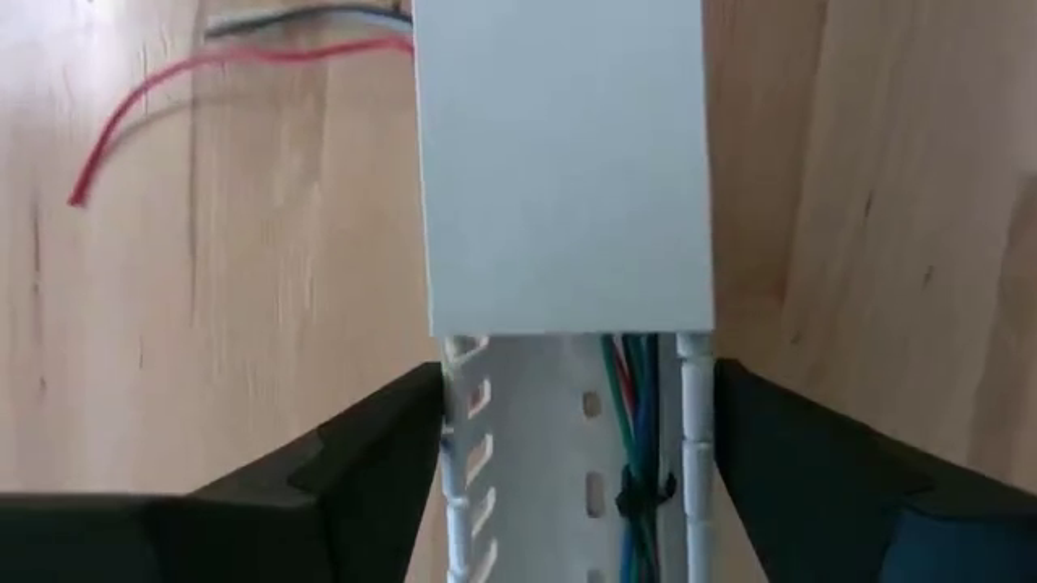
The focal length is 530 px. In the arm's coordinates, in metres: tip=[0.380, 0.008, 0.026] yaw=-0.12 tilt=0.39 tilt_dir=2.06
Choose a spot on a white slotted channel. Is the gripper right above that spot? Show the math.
White slotted channel: pixel (566, 470)
Going straight down, the gripper lands at: (581, 373)
Gap right in the image ≈ -0.004 m
Gap up in the image ≈ -0.025 m
Image right, in the arm's axes = (cos(yaw), sin(yaw)) = (cos(-0.12), sin(-0.12)) = (0.993, -0.120)
Image up, in the arm's axes = (-sin(yaw), cos(yaw)) = (0.120, 0.993)
Move = gap right × image right + gap up × image up = -0.004 × (0.993, -0.120) + (-0.025) × (0.120, 0.993) = (-0.007, -0.024) m
Target = tip + move = (0.380, 0.008) + (-0.007, -0.024) = (0.373, -0.016) m
Distance to move = √((-0.007)² + (-0.024)²) = 0.025 m
Lined up (within 0.02 m)? 0.025 ≥ 0.02, so no
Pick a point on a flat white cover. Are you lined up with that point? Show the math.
Flat white cover: pixel (564, 162)
Going straight down, the gripper lands at: (581, 373)
Gap right in the image ≈ 0.002 m
Gap up in the image ≈ 0.042 m
Image right, in the arm's axes = (cos(yaw), sin(yaw)) = (cos(-0.12), sin(-0.12)) = (0.993, -0.120)
Image up, in the arm's axes = (-sin(yaw), cos(yaw)) = (0.120, 0.993)
Move = gap right × image right + gap up × image up = 0.002 × (0.993, -0.120) + 0.042 × (0.120, 0.993) = (0.007, 0.041) m
Target = tip + move = (0.380, 0.008) + (0.007, 0.041) = (0.387, 0.049) m
Distance to move = √(0.007² + 0.041²) = 0.042 m
Lined up (within 0.02 m)? 0.042 ≥ 0.02, so no
